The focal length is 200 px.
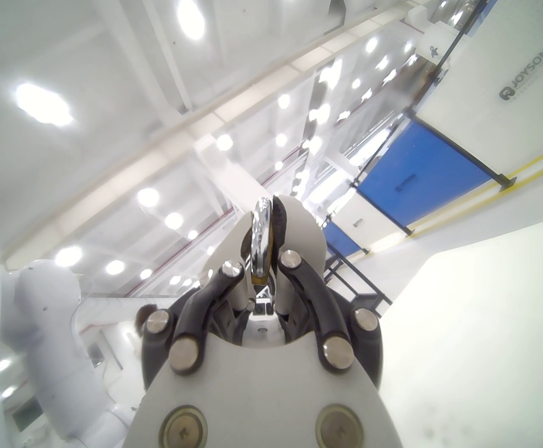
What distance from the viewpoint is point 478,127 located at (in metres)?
1.574

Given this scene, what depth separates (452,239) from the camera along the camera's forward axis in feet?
6.156

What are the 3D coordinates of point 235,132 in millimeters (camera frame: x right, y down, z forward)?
(-449, -1200, 2902)

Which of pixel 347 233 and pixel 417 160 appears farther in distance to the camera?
pixel 347 233

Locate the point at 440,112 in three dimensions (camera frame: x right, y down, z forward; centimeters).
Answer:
(157.1, -93.9, 173.1)

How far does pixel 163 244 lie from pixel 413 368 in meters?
4.070

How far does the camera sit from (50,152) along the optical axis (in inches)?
67.34

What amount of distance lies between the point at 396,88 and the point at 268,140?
10.128 ft

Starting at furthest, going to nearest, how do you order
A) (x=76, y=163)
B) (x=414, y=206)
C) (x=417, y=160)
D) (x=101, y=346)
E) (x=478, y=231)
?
(x=101, y=346) → (x=414, y=206) → (x=417, y=160) → (x=76, y=163) → (x=478, y=231)

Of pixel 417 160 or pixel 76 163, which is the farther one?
pixel 417 160

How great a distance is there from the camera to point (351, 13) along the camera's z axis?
2821 millimetres

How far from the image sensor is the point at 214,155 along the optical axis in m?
2.388

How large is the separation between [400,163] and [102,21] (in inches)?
123.41

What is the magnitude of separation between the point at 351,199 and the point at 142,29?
3.455m

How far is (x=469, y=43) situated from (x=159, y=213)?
150.76 inches

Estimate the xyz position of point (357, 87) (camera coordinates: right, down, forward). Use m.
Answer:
(1.698, -2.417, 3.704)

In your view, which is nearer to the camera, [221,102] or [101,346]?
[221,102]

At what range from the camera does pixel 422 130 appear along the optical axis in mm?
1959

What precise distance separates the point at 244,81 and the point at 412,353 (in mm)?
3038

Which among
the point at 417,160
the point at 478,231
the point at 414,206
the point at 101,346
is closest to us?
the point at 478,231

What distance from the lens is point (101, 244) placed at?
2721 mm

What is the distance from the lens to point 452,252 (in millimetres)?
509

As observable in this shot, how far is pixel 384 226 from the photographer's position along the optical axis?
132.81 inches
